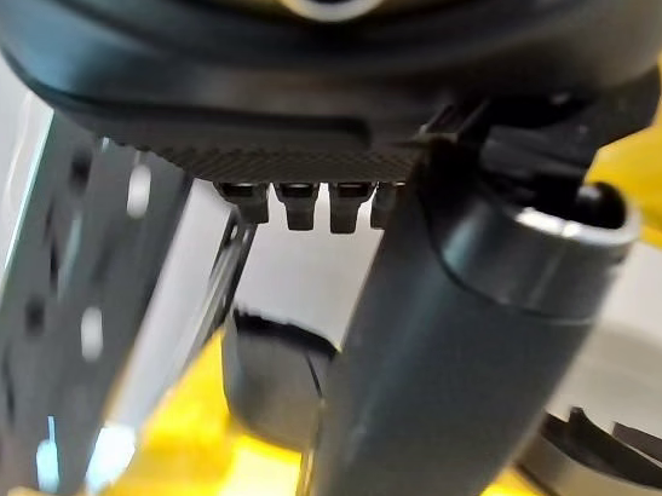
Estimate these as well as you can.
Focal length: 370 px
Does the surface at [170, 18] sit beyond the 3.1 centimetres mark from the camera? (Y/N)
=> Y
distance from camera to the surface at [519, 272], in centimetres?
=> 6.1 centimetres
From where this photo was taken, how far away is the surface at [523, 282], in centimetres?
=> 6.1 centimetres
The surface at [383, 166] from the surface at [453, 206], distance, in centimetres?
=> 2.6 centimetres
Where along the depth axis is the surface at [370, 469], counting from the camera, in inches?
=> 3.3 inches
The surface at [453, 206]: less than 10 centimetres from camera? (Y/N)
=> Y
